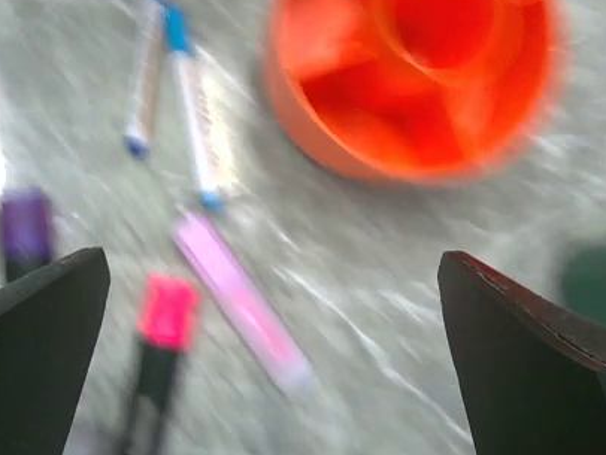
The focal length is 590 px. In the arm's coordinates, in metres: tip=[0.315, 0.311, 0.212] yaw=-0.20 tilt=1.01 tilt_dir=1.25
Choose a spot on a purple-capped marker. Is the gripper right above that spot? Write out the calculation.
Purple-capped marker: pixel (26, 208)
Going straight down, the gripper lands at: (223, 262)
Error right in the image ≈ -0.108 m
Error up in the image ≈ 0.028 m
Image right, in the arm's axes = (cos(yaw), sin(yaw)) = (cos(-0.20), sin(-0.20)) = (0.980, -0.199)
Image up, in the arm's axes = (-sin(yaw), cos(yaw)) = (0.199, 0.980)
Move = error right * image right + error up * image up = -0.108 * (0.980, -0.199) + 0.028 * (0.199, 0.980) = (-0.100, 0.049) m
New position = tip + move = (0.315, 0.311) + (-0.100, 0.049) = (0.215, 0.360) m
Length of the move = sqrt((-0.100)^2 + 0.049^2) = 0.111 m
Lined up (within 0.02 m)? 0.111 >= 0.02, so no
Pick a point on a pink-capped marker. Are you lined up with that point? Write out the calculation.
Pink-capped marker: pixel (197, 239)
Going straight down, the gripper lands at: (223, 262)
Error right in the image ≈ -0.015 m
Error up in the image ≈ 0.012 m
Image right, in the arm's axes = (cos(yaw), sin(yaw)) = (cos(-0.20), sin(-0.20)) = (0.980, -0.199)
Image up, in the arm's axes = (-sin(yaw), cos(yaw)) = (0.199, 0.980)
Move = error right * image right + error up * image up = -0.015 * (0.980, -0.199) + 0.012 * (0.199, 0.980) = (-0.012, 0.015) m
New position = tip + move = (0.315, 0.311) + (-0.012, 0.015) = (0.303, 0.326) m
Length of the move = sqrt((-0.012)^2 + 0.015^2) = 0.019 m
Lined up (within 0.02 m)? 0.019 < 0.02, so yes
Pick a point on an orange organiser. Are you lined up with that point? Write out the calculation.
Orange organiser: pixel (460, 18)
Going straight down, the gripper lands at: (223, 262)
Error right in the image ≈ 0.112 m
Error up in the image ≈ 0.122 m
Image right, in the arm's axes = (cos(yaw), sin(yaw)) = (cos(-0.20), sin(-0.20)) = (0.980, -0.199)
Image up, in the arm's axes = (-sin(yaw), cos(yaw)) = (0.199, 0.980)
Move = error right * image right + error up * image up = 0.112 * (0.980, -0.199) + 0.122 * (0.199, 0.980) = (0.134, 0.097) m
New position = tip + move = (0.315, 0.311) + (0.134, 0.097) = (0.449, 0.408) m
Length of the move = sqrt(0.134^2 + 0.097^2) = 0.165 m
Lined up (within 0.02 m)? 0.165 >= 0.02, so no
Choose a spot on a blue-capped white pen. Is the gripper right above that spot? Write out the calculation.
Blue-capped white pen: pixel (178, 36)
Going straight down, the gripper lands at: (223, 262)
Error right in the image ≈ -0.029 m
Error up in the image ≈ 0.134 m
Image right, in the arm's axes = (cos(yaw), sin(yaw)) = (cos(-0.20), sin(-0.20)) = (0.980, -0.199)
Image up, in the arm's axes = (-sin(yaw), cos(yaw)) = (0.199, 0.980)
Move = error right * image right + error up * image up = -0.029 * (0.980, -0.199) + 0.134 * (0.199, 0.980) = (-0.002, 0.137) m
New position = tip + move = (0.315, 0.311) + (-0.002, 0.137) = (0.313, 0.448) m
Length of the move = sqrt((-0.002)^2 + 0.137^2) = 0.137 m
Lined up (within 0.02 m)? 0.137 >= 0.02, so no
